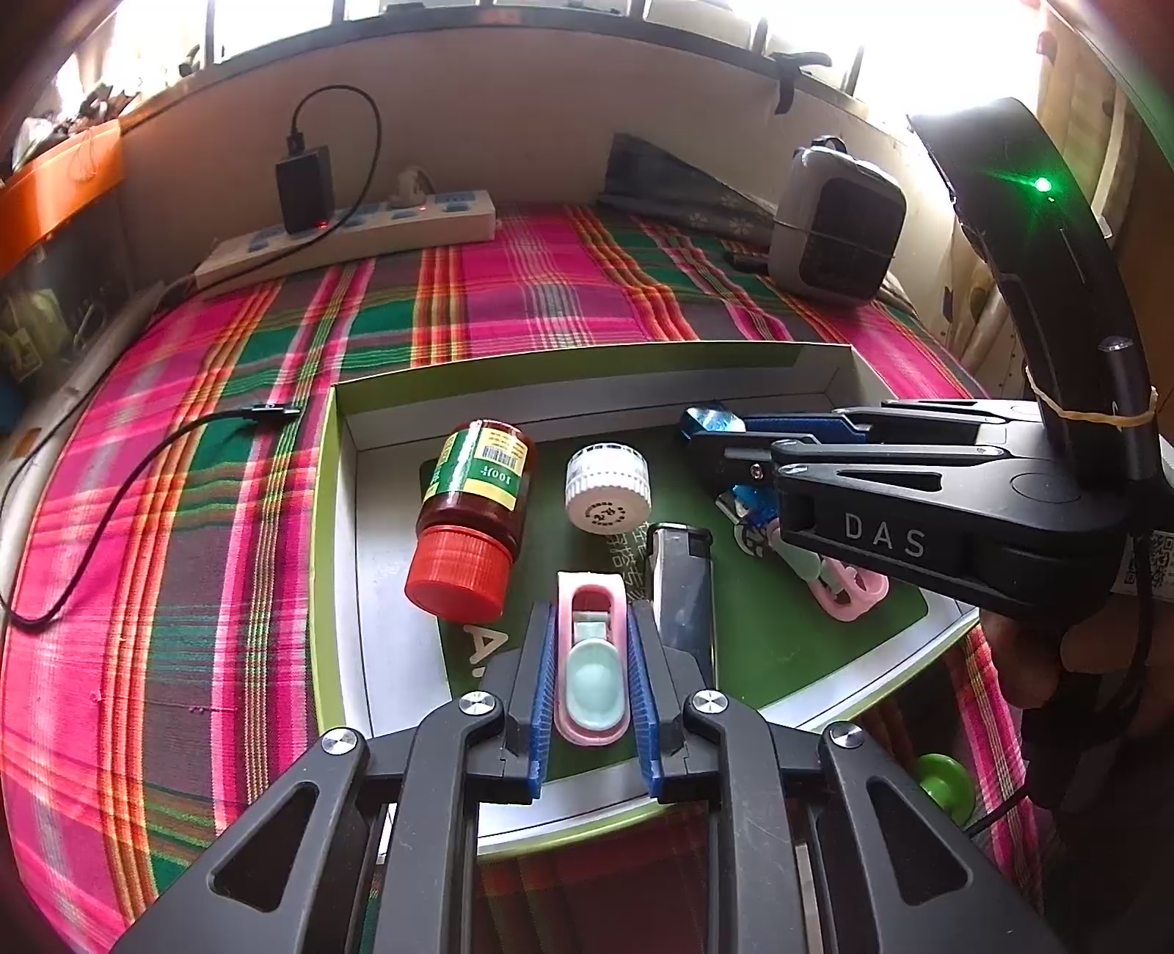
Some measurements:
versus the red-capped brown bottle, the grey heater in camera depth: farther
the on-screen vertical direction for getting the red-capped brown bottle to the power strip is up
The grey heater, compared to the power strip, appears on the right side in the image.
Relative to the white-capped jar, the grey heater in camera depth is farther.
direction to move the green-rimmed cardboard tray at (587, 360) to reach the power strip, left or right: left
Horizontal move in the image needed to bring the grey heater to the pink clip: left.
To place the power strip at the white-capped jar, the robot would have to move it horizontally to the right in the image.
